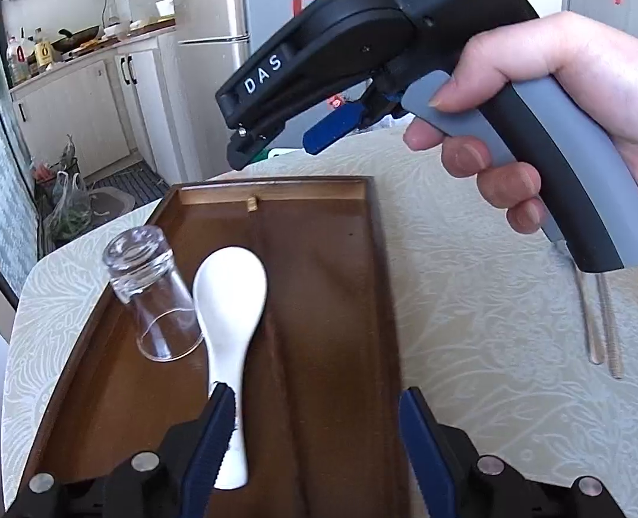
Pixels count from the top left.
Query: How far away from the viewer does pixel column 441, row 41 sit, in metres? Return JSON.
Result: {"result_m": 0.11}
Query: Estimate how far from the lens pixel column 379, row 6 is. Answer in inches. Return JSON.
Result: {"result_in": 4}
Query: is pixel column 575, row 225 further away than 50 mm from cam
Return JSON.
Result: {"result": true}
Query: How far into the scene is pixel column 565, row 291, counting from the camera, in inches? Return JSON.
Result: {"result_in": 9}
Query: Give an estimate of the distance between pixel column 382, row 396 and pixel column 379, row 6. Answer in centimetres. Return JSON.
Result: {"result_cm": 16}
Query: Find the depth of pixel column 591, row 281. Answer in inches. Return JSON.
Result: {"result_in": 9}
